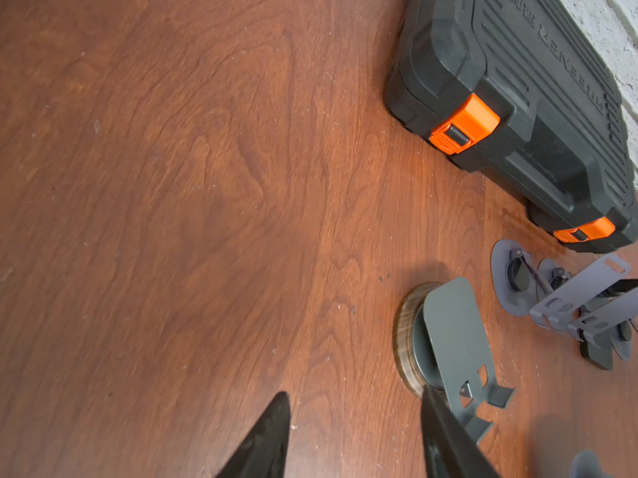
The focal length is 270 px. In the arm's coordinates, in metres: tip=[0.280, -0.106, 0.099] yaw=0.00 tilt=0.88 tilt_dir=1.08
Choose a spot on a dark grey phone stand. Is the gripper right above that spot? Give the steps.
Dark grey phone stand: pixel (453, 335)
Spot straight below the gripper: (286, 367)
Gap right in the picture ~ 0.121 m
Gap up in the picture ~ 0.018 m
Picture right, in the arm's axes = (cos(yaw), sin(yaw)) = (cos(0.00), sin(0.00)) = (1.000, 0.000)
Picture up, in the arm's axes = (-sin(yaw), cos(yaw)) = (0.000, 1.000)
Move = gap right * picture right + gap up * picture up = 0.121 * (1.000, 0.000) + 0.018 * (0.000, 1.000) = (0.121, 0.018) m
Goal = tip + move = (0.280, -0.106) + (0.121, 0.018) = (0.401, -0.088) m
Length of the move = sqrt(0.121**2 + 0.018**2) = 0.122 m
Lined up (within 0.02 m)? 0.122 >= 0.02, so no
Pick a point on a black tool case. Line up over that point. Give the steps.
Black tool case: pixel (541, 103)
Spot straight below the gripper: (286, 367)
Gap right in the picture ~ 0.215 m
Gap up in the picture ~ 0.224 m
Picture right, in the arm's axes = (cos(yaw), sin(yaw)) = (cos(0.00), sin(0.00)) = (1.000, 0.000)
Picture up, in the arm's axes = (-sin(yaw), cos(yaw)) = (0.000, 1.000)
Move = gap right * picture right + gap up * picture up = 0.215 * (1.000, 0.000) + 0.224 * (0.000, 1.000) = (0.215, 0.224) m
Goal = tip + move = (0.280, -0.106) + (0.215, 0.224) = (0.495, 0.118) m
Length of the move = sqrt(0.215**2 + 0.224**2) = 0.310 m
Lined up already (within 0.02 m)? 0.310 >= 0.02, so no
